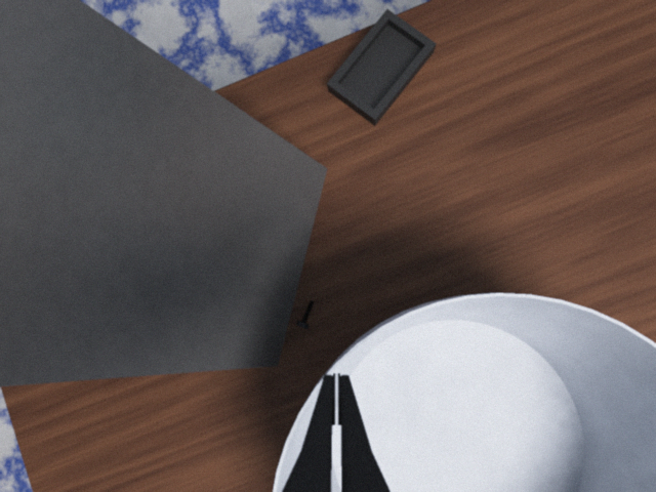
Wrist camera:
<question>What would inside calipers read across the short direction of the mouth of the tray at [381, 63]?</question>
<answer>Around 3.5 cm.</answer>
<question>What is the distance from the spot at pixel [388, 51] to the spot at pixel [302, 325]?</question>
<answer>Around 21.8 cm.</answer>
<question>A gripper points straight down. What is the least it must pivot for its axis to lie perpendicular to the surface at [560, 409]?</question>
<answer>Around 0°.</answer>
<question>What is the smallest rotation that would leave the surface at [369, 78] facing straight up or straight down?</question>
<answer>Around 0°.</answer>
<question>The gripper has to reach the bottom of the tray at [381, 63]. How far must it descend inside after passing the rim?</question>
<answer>Around 0.8 cm.</answer>
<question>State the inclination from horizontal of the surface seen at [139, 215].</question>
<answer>Around 65°.</answer>
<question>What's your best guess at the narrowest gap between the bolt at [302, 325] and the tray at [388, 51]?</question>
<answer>Around 14.2 cm.</answer>
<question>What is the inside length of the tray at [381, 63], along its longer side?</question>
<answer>Around 6.2 cm.</answer>
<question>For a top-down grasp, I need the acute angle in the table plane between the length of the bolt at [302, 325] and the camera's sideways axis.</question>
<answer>Around 68°.</answer>
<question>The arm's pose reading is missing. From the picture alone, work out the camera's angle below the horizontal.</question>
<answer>Around 83°.</answer>
